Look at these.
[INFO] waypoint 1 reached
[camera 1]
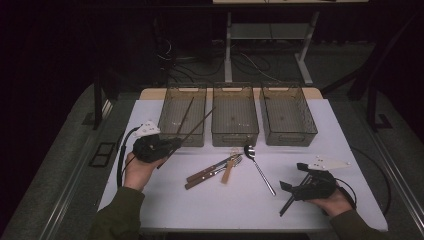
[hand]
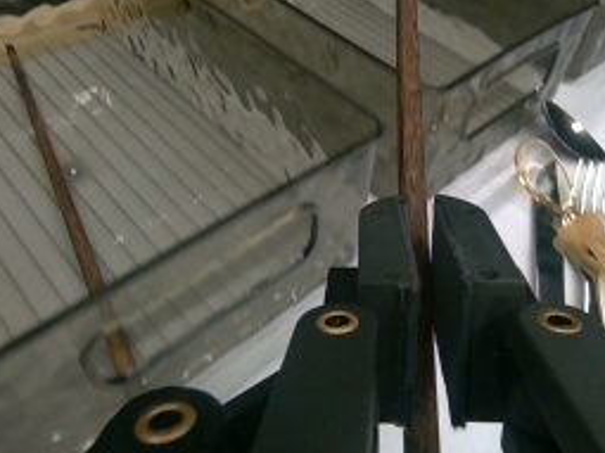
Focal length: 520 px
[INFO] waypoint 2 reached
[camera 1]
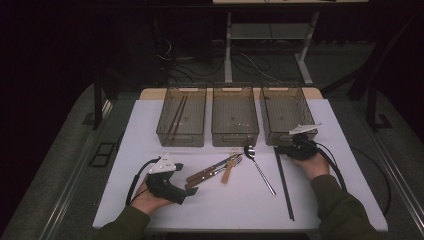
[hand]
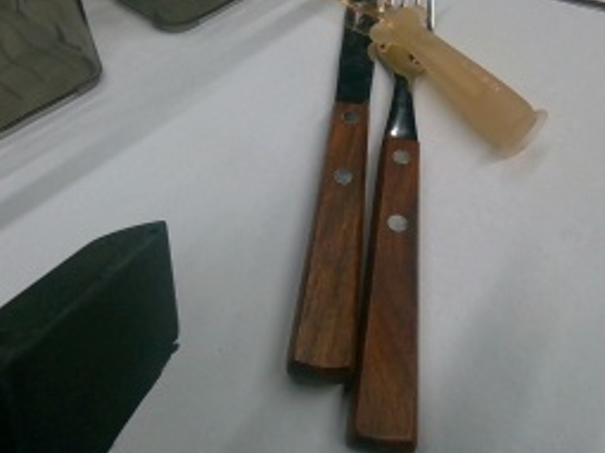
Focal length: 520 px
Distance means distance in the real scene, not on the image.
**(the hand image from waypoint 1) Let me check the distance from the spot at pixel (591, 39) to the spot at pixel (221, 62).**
approx 0.24 m

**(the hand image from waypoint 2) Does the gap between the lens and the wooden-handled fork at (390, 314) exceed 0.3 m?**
no

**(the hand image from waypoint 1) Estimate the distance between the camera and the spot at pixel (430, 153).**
That's 0.23 m.

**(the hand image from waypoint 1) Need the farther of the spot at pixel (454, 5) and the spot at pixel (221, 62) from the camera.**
The spot at pixel (454, 5) is more distant.

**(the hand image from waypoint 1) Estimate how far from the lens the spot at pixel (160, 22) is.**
Maybe 0.29 m.

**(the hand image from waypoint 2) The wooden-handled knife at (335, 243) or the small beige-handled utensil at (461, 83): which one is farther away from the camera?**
The small beige-handled utensil is the more distant one.

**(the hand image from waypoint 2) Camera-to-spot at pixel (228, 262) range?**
Maybe 0.15 m.

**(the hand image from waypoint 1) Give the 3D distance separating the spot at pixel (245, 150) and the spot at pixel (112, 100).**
Just about 0.09 m.

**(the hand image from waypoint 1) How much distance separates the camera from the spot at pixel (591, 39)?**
The camera is 0.32 m from the spot at pixel (591, 39).

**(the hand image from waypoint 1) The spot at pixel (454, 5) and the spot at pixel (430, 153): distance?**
Estimated: 0.17 m.

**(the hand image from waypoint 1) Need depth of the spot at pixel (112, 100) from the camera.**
0.31 m.

